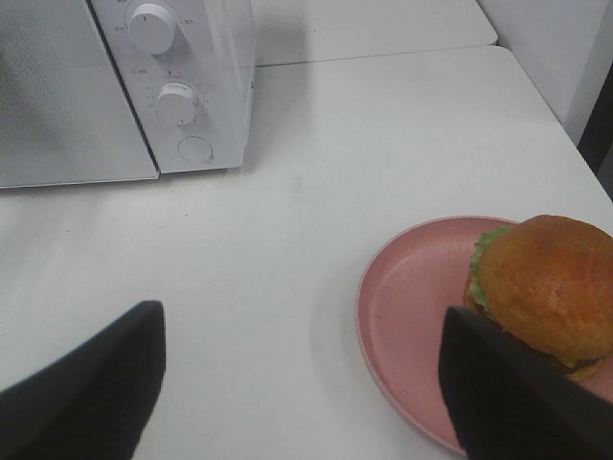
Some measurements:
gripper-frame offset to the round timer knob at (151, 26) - Left by 12 centimeters, up by 7 centimeters, forward by 32 centimeters
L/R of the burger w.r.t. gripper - Right
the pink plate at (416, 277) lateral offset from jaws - Right by 10 centimeters
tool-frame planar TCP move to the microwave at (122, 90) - Left by 16 centimeters, up by 2 centimeters
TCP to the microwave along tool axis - 36 centimeters
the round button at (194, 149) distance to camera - 50 centimeters
